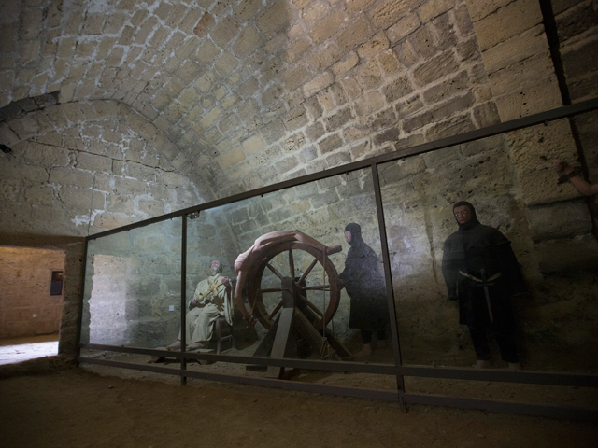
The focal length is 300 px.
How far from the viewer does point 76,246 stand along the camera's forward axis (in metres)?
4.24

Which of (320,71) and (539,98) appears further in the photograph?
(320,71)

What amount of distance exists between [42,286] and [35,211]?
6125 mm

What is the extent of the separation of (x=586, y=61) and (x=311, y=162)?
274 cm

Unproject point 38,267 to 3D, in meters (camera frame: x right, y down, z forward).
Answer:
(-7.59, 1.26, 8.41)

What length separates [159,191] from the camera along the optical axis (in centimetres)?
525

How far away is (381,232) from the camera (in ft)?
7.01

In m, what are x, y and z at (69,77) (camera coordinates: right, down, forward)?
(-3.15, -2.00, 3.97)

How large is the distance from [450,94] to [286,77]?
1.88m

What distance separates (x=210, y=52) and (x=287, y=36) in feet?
3.54

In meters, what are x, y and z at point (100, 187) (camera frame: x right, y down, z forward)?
(-3.17, -0.59, 4.64)

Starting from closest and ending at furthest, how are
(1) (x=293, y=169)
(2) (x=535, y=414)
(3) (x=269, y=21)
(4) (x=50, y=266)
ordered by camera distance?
1. (2) (x=535, y=414)
2. (3) (x=269, y=21)
3. (1) (x=293, y=169)
4. (4) (x=50, y=266)

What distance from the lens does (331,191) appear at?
260 cm

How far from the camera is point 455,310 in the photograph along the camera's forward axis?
7.32ft

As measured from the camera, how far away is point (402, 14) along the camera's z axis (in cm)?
291

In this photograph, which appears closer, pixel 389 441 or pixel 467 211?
pixel 389 441

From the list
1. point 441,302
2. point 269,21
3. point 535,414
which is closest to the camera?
point 535,414

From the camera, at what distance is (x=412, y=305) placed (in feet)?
7.62

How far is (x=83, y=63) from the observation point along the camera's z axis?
3832 millimetres

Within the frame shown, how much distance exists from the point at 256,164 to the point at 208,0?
6.94 ft

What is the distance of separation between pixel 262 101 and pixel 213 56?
82 cm

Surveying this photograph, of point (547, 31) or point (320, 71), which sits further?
point (320, 71)

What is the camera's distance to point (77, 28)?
3302 millimetres
